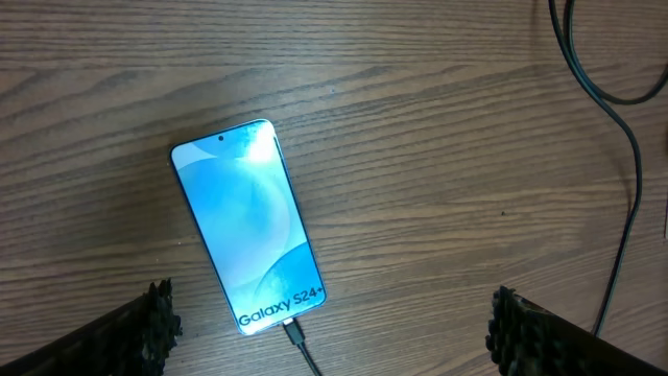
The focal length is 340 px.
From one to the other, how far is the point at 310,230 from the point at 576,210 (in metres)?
0.289

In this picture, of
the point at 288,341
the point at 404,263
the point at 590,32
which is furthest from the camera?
the point at 590,32

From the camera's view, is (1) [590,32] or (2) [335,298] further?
(1) [590,32]

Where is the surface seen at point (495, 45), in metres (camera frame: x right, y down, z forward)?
(0.143, -0.128, 0.300)

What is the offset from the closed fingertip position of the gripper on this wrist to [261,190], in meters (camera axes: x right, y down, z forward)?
(-0.054, -0.032, 0.157)

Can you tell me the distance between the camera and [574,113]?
337 millimetres

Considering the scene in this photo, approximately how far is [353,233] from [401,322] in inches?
4.02

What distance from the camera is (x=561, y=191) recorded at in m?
0.347

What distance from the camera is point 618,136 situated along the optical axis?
359 mm

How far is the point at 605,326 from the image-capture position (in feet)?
1.308

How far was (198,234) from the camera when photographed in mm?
252

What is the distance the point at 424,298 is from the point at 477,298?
6.1cm

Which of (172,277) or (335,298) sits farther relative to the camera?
(335,298)

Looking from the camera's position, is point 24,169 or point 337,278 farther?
point 337,278

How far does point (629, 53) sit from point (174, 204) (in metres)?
0.457

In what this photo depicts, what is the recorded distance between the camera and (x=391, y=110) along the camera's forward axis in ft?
0.924

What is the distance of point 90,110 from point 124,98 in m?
0.022

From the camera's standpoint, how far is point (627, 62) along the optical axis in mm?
346

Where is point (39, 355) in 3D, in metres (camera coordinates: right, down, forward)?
(-0.053, 0.030, 0.060)

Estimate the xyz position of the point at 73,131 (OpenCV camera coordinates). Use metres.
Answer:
(-0.172, -0.038, 0.221)

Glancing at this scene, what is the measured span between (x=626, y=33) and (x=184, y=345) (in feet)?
1.653

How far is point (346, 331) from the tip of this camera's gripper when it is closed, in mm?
226

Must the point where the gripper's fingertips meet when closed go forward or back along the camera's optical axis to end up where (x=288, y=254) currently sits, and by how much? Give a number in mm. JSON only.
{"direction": "forward", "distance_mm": 171}

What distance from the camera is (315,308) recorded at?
289 millimetres

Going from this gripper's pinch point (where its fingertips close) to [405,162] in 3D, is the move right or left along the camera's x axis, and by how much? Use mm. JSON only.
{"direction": "right", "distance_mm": 62}

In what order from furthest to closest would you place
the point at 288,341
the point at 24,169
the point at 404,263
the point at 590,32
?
the point at 590,32, the point at 404,263, the point at 288,341, the point at 24,169

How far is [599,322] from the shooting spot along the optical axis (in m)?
0.392
